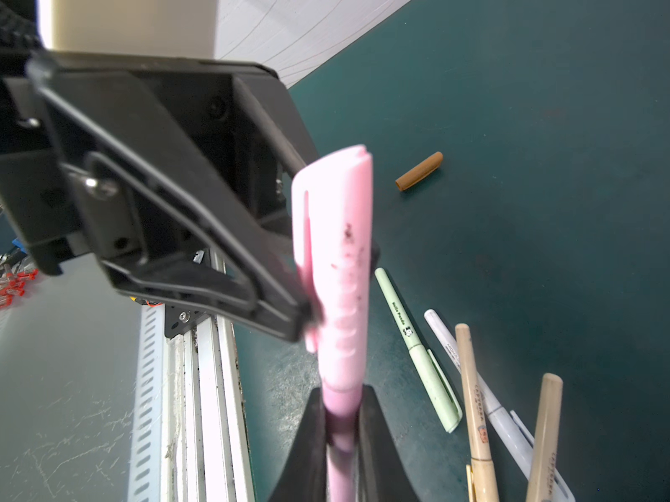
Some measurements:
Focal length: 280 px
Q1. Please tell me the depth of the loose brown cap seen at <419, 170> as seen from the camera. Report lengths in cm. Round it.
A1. 31 centimeters

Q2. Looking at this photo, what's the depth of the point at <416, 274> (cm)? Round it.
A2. 27 centimeters

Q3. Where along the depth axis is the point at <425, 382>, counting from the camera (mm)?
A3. 218 millimeters

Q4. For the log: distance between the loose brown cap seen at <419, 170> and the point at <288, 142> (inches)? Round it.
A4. 10 inches

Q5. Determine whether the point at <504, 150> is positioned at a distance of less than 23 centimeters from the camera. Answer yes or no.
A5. no

